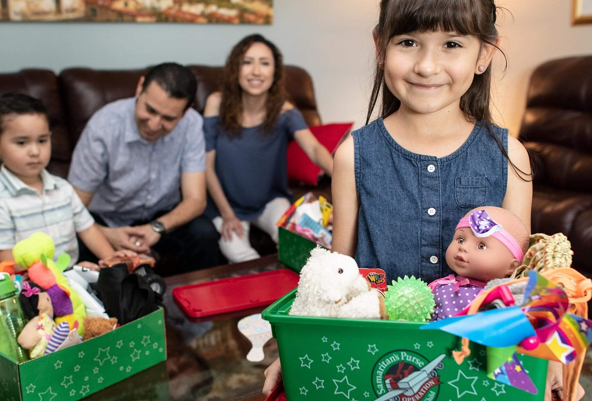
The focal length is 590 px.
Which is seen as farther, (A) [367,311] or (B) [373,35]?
(B) [373,35]

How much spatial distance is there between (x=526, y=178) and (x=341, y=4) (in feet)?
10.9

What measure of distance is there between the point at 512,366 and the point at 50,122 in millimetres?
2571

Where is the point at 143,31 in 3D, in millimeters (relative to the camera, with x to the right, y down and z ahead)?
(-846, -935, 3260)

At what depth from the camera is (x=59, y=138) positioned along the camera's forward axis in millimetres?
2755

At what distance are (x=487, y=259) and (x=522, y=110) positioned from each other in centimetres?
333

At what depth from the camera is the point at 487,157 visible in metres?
0.95

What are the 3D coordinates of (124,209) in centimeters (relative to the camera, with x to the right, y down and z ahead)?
(-70, 4, 241)

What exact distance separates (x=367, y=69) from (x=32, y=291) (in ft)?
2.78

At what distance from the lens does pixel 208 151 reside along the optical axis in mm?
2654

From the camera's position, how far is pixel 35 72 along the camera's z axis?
2.77m

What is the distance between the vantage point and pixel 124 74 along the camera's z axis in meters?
2.90

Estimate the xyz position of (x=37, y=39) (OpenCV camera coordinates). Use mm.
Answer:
(-1315, -821, 3005)

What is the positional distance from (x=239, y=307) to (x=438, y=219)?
793 mm

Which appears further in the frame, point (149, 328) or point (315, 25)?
point (315, 25)

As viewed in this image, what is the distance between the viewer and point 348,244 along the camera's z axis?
1.04 metres

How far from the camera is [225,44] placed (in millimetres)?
3525

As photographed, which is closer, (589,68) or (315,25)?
(589,68)

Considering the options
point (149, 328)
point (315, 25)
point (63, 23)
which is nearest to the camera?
point (149, 328)

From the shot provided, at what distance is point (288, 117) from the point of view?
2.68 meters

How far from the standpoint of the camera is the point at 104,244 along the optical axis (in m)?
1.98

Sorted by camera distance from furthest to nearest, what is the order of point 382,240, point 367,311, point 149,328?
point 149,328, point 382,240, point 367,311

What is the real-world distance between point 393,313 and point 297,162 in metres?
2.20
